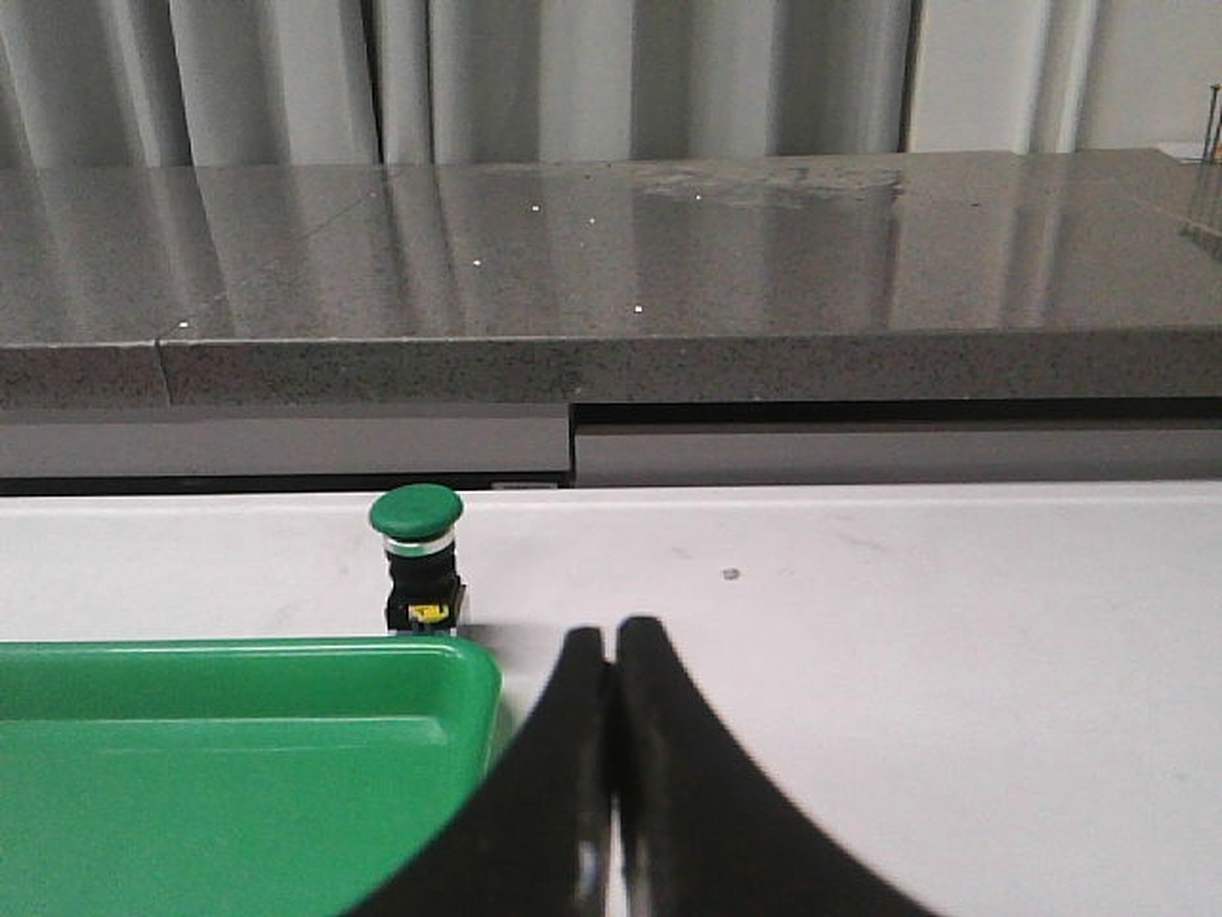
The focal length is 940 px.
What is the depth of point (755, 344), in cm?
51.2
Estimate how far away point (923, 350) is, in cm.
51.1
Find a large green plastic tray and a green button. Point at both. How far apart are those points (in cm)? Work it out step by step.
Large green plastic tray: at (218, 774), depth ≈ 36.1 cm
Green button: at (417, 511), depth ≈ 38.5 cm
Gap across the image ≈ 12.1 cm
Depth gap = 38.5 − 36.1 = 2.4 cm
Total distance = √(gap across the image² + depth gap²) = √(12.1² + 2.4²) = 12.3 cm
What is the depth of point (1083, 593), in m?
0.457
